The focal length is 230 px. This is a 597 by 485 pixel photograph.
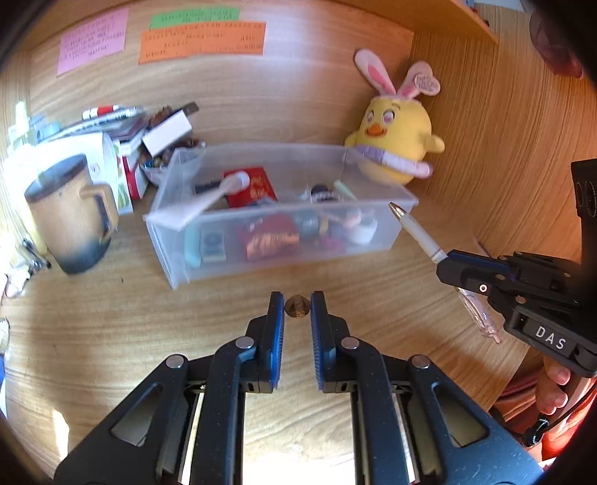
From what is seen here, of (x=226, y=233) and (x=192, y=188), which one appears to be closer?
(x=226, y=233)

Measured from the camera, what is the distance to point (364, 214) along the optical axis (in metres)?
0.208

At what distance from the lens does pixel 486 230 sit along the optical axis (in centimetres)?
29.4

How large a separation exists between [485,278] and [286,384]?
15.2 cm

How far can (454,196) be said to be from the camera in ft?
1.150

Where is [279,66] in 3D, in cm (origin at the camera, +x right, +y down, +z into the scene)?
(-3.3, -29.9, 30.9)

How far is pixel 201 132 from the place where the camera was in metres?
0.340

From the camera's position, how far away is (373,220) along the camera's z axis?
0.718 feet

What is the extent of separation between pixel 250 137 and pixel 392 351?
0.392m

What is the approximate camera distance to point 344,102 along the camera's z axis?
15.38 inches

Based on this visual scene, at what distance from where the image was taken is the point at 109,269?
0.189 metres

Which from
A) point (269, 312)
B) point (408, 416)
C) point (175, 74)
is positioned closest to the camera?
point (408, 416)

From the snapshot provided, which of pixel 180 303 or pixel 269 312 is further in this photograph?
pixel 180 303

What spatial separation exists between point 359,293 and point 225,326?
12.6cm

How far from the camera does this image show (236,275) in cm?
21.2

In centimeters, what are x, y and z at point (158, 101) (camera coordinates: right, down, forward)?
(-23.0, -23.0, 27.2)

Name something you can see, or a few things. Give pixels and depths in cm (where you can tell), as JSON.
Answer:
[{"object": "bin", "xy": [276, 216], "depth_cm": 17.6}, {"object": "brown mug", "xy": [71, 216]}, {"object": "wooden desk", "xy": [112, 336], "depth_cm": 13.7}, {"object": "yellow chick plush", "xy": [396, 146], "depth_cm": 32.6}]

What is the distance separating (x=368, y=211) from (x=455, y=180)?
0.275m
